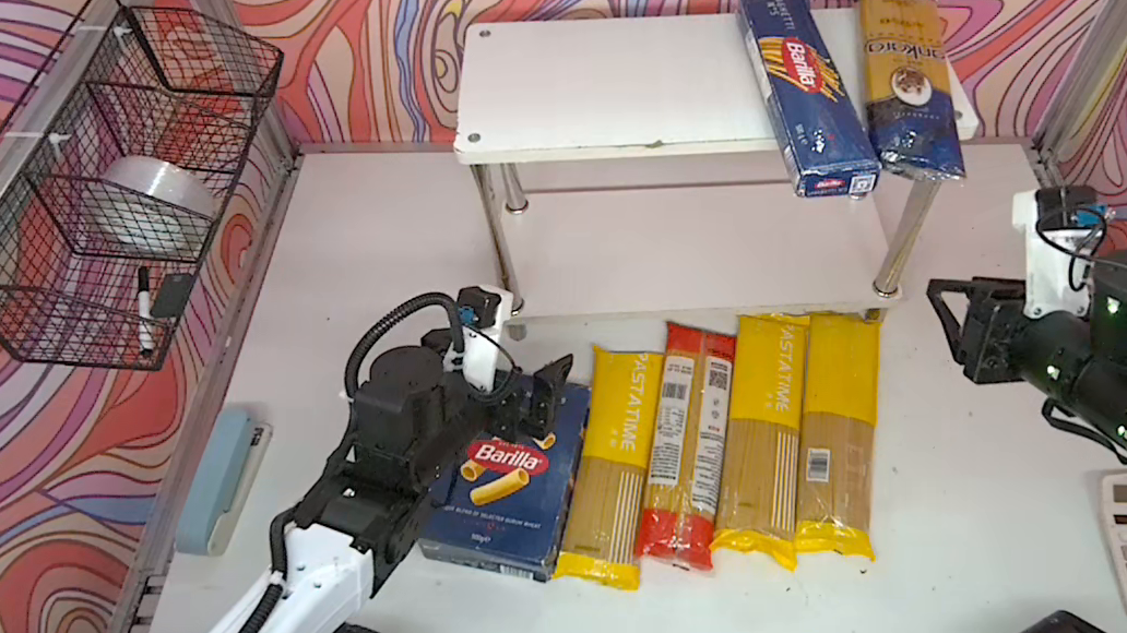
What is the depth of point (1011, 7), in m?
1.108
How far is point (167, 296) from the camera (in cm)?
74.6
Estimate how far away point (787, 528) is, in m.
0.845
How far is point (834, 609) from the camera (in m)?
0.830
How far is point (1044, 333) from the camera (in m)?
0.554
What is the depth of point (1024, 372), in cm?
56.2
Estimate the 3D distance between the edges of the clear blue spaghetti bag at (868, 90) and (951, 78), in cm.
8.6
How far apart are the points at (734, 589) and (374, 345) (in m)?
0.484
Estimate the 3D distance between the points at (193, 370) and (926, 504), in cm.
90.6
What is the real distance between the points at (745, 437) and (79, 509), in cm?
69.2
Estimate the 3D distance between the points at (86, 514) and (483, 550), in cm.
41.3
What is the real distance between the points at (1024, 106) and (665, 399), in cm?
75.8
